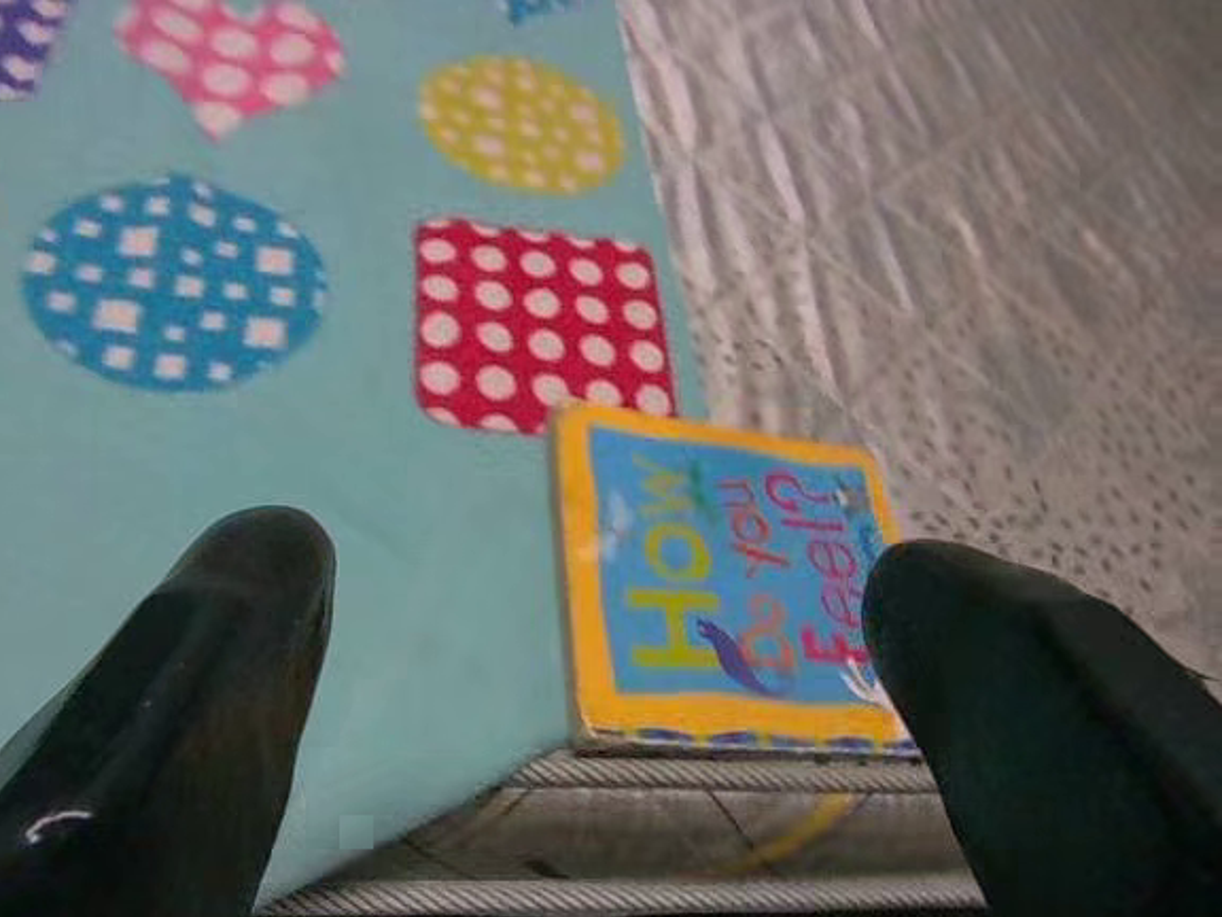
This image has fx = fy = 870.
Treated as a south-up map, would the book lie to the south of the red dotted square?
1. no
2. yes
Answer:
1
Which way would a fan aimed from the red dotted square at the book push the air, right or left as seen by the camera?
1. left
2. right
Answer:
2
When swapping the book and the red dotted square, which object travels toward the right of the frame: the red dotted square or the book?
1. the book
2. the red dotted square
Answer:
2
